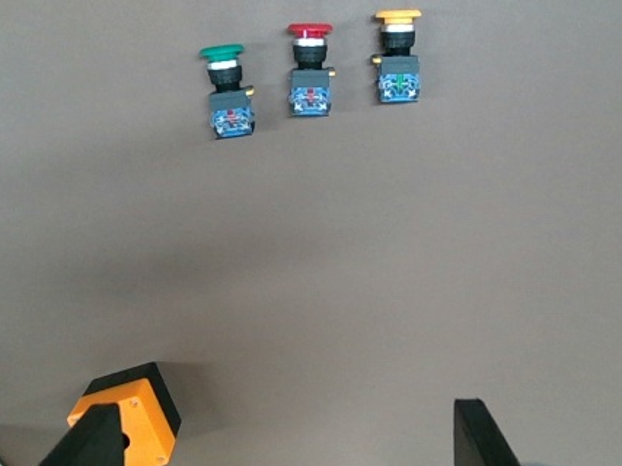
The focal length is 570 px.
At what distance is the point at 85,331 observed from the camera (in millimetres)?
576

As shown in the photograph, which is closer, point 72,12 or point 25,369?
point 72,12

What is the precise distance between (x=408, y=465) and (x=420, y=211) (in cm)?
29.1

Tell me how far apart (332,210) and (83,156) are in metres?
0.237

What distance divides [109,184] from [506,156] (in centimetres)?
37.4

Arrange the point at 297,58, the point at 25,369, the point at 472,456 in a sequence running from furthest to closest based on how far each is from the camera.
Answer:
1. the point at 25,369
2. the point at 297,58
3. the point at 472,456

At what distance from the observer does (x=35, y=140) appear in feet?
1.695

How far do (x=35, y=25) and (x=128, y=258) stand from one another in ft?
0.739

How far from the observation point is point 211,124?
0.489 meters

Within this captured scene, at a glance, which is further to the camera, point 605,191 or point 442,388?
point 442,388

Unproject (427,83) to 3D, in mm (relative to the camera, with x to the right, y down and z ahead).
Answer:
(106, -136, 505)

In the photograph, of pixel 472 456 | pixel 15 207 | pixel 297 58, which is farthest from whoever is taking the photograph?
pixel 15 207

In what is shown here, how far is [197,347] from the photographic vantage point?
1.913 ft

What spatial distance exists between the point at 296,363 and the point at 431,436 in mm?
173

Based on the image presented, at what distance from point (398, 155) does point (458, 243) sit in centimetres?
10.8

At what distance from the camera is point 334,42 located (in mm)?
493

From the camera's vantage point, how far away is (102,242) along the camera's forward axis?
54.8 centimetres

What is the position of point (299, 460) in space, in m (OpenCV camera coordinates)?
(-0.012, 0.249, 0.628)

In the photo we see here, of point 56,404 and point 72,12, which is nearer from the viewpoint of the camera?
point 72,12

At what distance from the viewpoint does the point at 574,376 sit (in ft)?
1.965

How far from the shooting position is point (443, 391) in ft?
1.976

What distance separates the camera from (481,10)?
485mm

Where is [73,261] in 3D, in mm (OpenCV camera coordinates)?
(-230, 27, 553)
